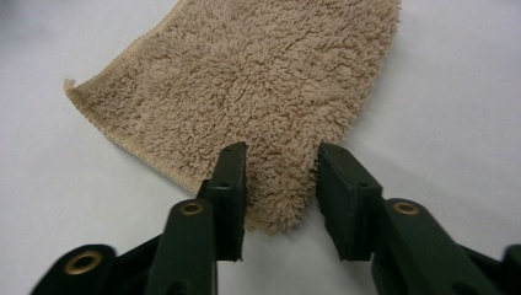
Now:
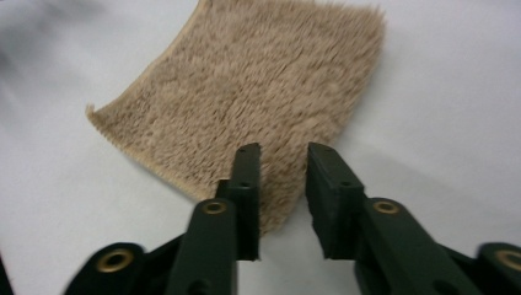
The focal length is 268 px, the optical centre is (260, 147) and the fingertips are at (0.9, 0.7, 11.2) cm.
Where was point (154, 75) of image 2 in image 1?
[142, 51]
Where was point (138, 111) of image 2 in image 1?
[123, 90]
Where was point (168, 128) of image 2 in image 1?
[158, 111]
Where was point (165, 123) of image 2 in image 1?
[154, 105]
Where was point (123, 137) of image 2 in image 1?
[107, 119]
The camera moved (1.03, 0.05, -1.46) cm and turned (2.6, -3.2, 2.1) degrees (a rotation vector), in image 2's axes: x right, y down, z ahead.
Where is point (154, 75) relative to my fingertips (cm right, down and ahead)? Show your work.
In image 1: (142, 51)
Lens distortion: small
Corrected for the turn = (142, 51) rotated by (-2.6, 3.2, -2.1) degrees = (158, 70)
Disparity in y = 70 − 75 = -5 px, too small to triangulate
Depth by eye ≈ 16.8 cm
Right of the camera = (x − centre x) × depth ÷ focal length = (154 − 260) × 16.8 ÷ 268 = -6.6 cm
Down from the camera = (y − centre y) × depth ÷ focal length = (75 − 147) × 16.8 ÷ 268 = -4.5 cm
From the fingertips = (right, down, depth) − fingertips = (-6.6, -4.5, 16.8) − (0.9, 0.7, 11.2) = (-7.5, -5.2, 5.6) cm
Would closing now pinch that exact spot? no
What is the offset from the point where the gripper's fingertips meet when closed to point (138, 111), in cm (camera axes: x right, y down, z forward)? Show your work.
In image 1: (123, 90)
Lens distortion: small
Corrected for the turn = (123, 90) rotated by (-2.6, 3.2, -2.1) degrees = (141, 109)
Disparity in x = 141 − 138 = 3 px, too small to triangulate
Depth by eye ≈ 16.0 cm
Right of the camera = (x − centre x) × depth ÷ focal length = (138 − 260) × 16.0 ÷ 268 = -7.3 cm
Down from the camera = (y − centre y) × depth ÷ focal length = (111 − 147) × 16.0 ÷ 268 = -2.1 cm
From the fingertips = (right, down, depth) − fingertips = (-7.3, -2.1, 16.0) − (0.9, 0.7, 11.2) = (-8.2, -2.8, 4.8) cm
Would closing now pinch that exact spot? no
